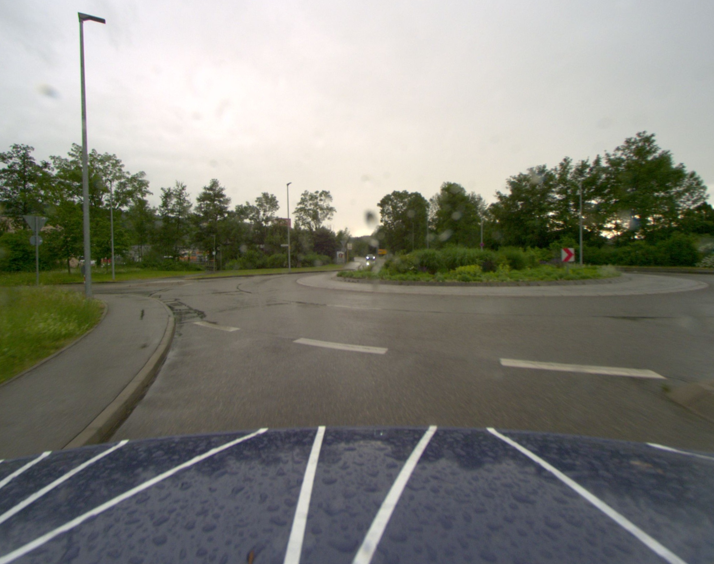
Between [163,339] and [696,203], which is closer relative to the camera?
[163,339]

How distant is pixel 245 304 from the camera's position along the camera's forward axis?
34.2 feet

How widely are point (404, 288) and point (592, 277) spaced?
8142 millimetres

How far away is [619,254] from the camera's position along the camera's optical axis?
29.8m

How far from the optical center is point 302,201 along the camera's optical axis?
70.6m

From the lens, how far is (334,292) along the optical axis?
12948 millimetres

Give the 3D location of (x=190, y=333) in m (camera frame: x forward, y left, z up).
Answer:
(6.60, 3.52, -1.09)

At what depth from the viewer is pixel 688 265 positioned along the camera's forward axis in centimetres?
2679

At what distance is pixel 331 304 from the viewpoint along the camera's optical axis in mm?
10222

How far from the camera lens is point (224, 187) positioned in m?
56.3

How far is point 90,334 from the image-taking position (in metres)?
5.93

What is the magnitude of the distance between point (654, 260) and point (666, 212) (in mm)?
15659

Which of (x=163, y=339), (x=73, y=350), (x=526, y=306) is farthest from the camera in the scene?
(x=526, y=306)

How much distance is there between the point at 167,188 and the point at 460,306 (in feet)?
154

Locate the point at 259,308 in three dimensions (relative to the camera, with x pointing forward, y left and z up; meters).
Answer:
(9.60, 2.96, -0.78)

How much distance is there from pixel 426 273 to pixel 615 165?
29.2m

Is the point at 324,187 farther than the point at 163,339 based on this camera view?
Yes

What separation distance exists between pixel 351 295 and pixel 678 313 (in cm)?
837

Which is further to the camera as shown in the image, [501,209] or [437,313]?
[501,209]

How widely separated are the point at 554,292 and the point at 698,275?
18.7 meters

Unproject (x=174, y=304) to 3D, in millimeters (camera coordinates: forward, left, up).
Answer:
(10569, 6212, -787)

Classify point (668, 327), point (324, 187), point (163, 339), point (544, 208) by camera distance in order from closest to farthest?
1. point (163, 339)
2. point (668, 327)
3. point (544, 208)
4. point (324, 187)

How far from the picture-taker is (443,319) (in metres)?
7.98
